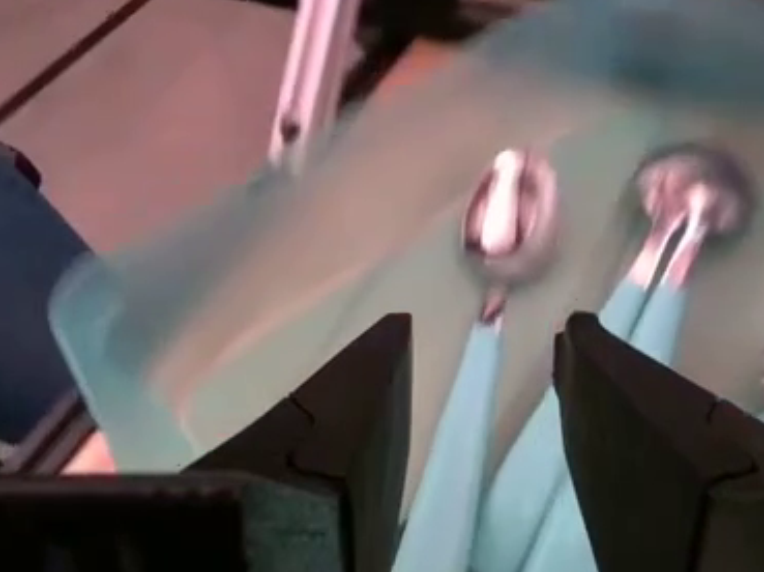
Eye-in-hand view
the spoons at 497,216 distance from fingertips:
15.0 cm
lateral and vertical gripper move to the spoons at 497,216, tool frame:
right by 1.9 cm, then down by 2.9 cm
